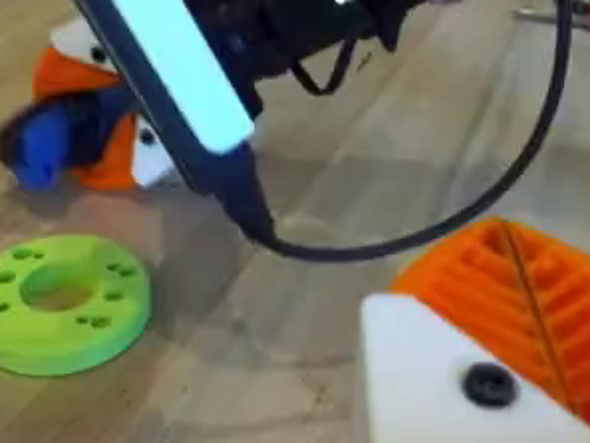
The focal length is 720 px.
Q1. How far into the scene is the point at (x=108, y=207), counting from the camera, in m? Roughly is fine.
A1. 0.46

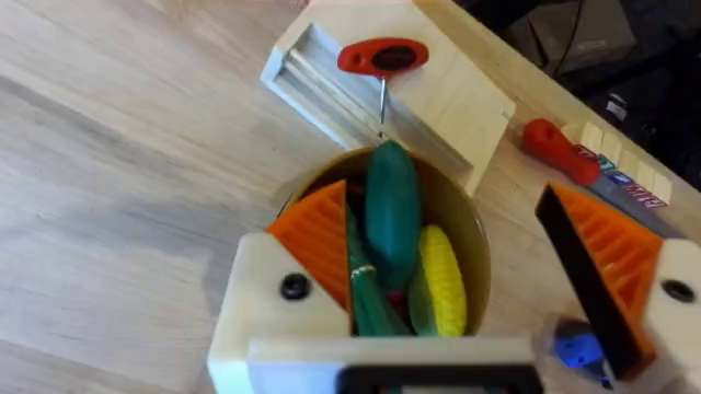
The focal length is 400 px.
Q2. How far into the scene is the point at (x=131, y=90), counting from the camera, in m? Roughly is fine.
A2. 0.29

